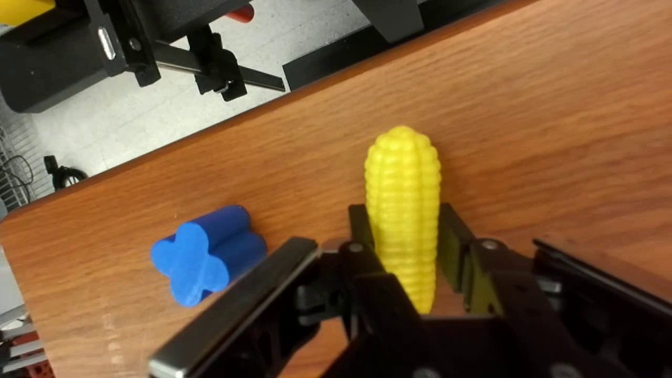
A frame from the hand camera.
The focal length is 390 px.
Judging by depth only, is the surface at (143, 261) nearer to the viewer than the surface at (345, 185)? Nope.
The surface at (97, 184) and the surface at (475, 258): which is further from the camera? The surface at (97, 184).
Along the viewing direction, how far away is the surface at (147, 247)? Measure in mm. 246 mm.
Looking from the camera, how much further away is the surface at (74, 40) than the surface at (292, 108)? Measure in mm. 82 mm.
Taking depth into account, what's the distance between the surface at (345, 185) and the surface at (147, 247)? Measure in mm. 137 mm.
